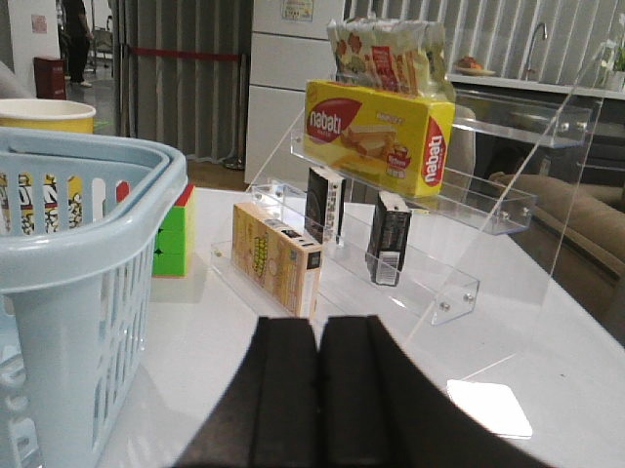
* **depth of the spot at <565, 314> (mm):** 597
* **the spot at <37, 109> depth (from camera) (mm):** 567
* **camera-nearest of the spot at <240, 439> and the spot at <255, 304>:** spot at <240, 439>
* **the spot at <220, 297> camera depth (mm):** 547
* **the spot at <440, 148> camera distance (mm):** 468
